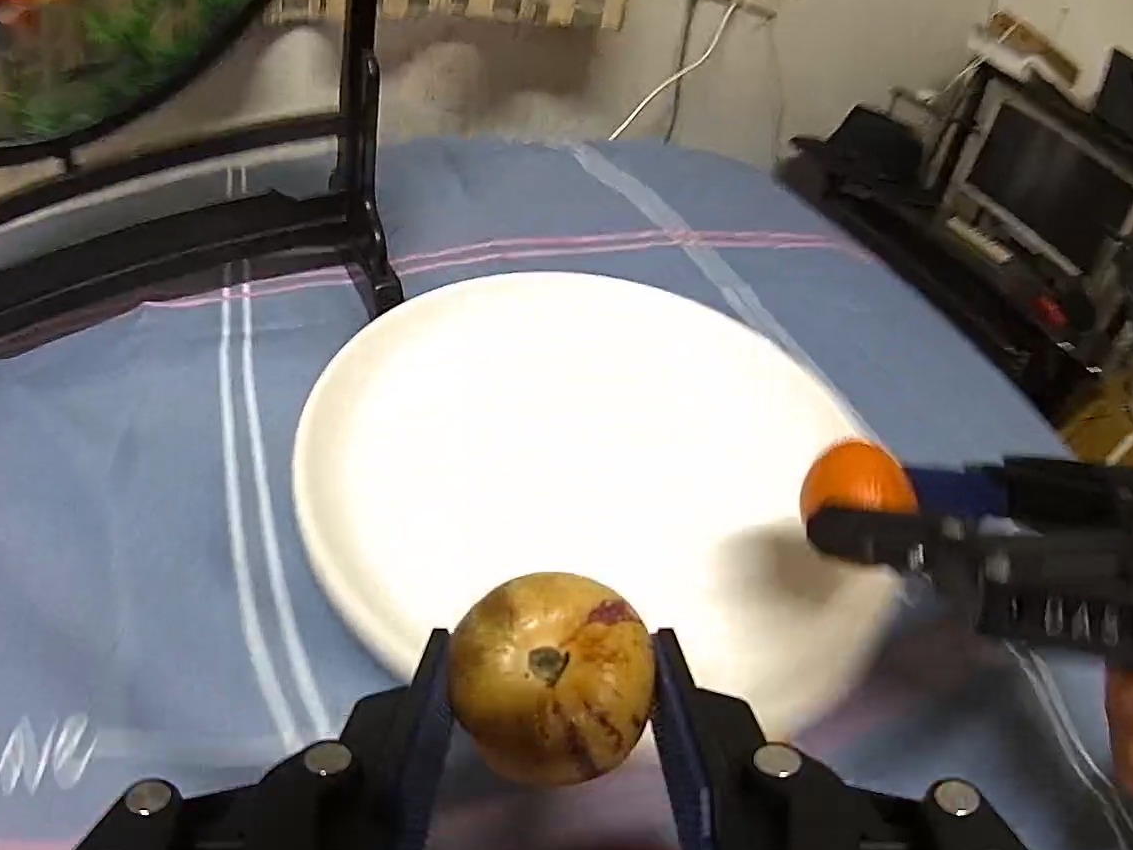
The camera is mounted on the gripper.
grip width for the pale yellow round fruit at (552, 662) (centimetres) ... 4
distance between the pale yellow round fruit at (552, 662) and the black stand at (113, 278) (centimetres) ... 34
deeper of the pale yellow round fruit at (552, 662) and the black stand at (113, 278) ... black stand
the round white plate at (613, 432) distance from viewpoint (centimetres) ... 29
